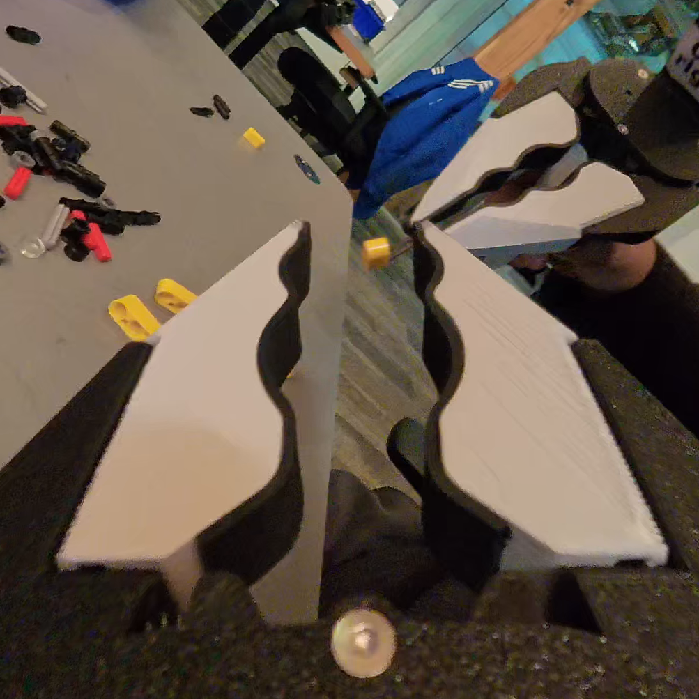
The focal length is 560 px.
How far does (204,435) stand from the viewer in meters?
0.08

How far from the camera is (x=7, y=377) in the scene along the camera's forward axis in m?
0.15

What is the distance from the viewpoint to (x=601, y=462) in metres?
0.07

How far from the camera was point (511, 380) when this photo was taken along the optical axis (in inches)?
3.42

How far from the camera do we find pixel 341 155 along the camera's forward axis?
7.120 feet

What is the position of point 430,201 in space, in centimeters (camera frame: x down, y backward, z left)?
(-5.9, -21.1, -3.2)

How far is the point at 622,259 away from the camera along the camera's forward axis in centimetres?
29.7

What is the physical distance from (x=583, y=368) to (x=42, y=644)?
0.256ft

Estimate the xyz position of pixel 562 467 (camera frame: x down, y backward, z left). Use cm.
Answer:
(1.5, -7.5, -2.8)

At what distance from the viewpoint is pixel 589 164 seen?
0.23 m

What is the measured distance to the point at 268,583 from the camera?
185 millimetres

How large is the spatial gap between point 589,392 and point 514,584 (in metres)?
0.03

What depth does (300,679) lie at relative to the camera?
53mm

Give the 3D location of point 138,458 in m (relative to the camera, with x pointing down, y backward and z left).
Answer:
(0.014, -0.077, 0.028)
